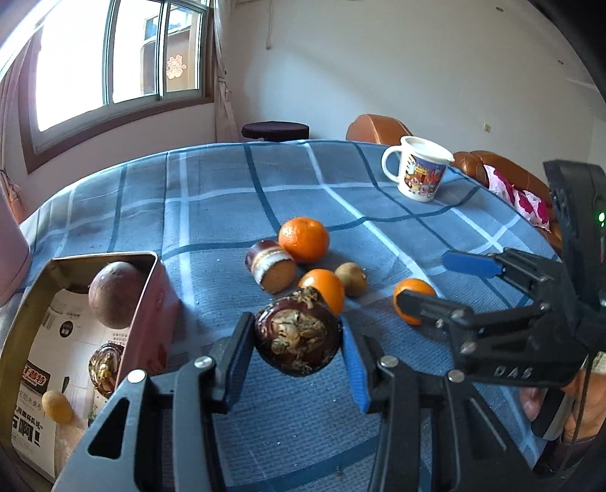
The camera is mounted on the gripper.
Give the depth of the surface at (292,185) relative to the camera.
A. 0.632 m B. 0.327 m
B
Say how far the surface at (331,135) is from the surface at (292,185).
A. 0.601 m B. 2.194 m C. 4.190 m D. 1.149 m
B
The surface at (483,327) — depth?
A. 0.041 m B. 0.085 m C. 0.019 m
B
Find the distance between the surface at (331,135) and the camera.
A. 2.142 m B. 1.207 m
A
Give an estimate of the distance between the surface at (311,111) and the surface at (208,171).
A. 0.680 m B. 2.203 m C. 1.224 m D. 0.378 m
B
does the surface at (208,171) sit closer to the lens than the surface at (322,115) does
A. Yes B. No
A
